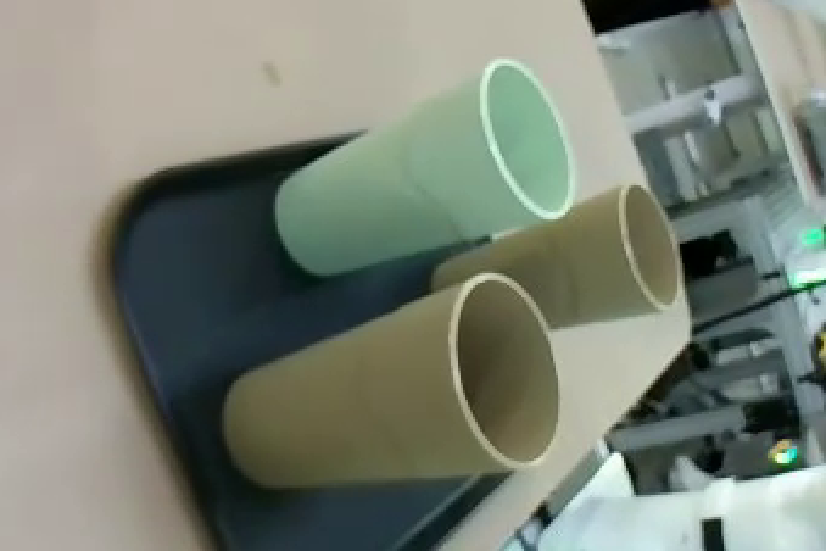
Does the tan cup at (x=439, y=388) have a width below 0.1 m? Yes.
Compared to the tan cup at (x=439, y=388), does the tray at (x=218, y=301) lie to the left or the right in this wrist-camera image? Left.
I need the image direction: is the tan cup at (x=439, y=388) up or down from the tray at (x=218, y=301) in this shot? Down.
